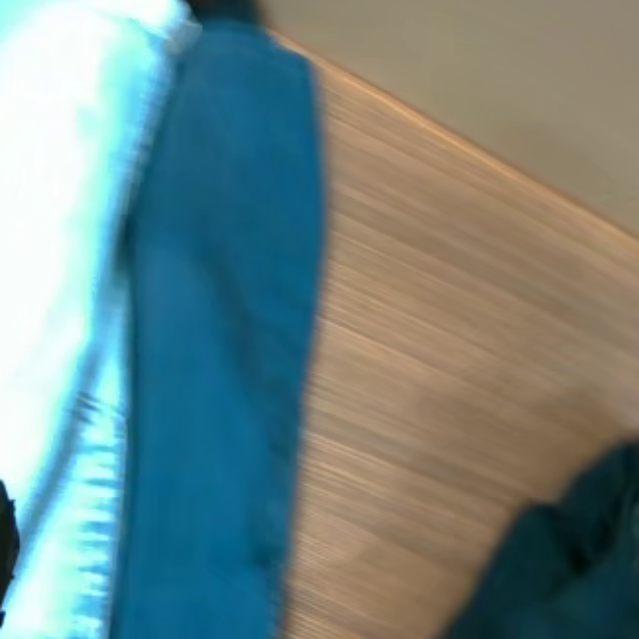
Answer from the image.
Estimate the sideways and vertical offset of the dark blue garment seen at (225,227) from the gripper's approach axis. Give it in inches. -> 2.3 in to the left, 2.1 in down
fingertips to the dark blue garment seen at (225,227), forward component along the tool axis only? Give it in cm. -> 26.0 cm
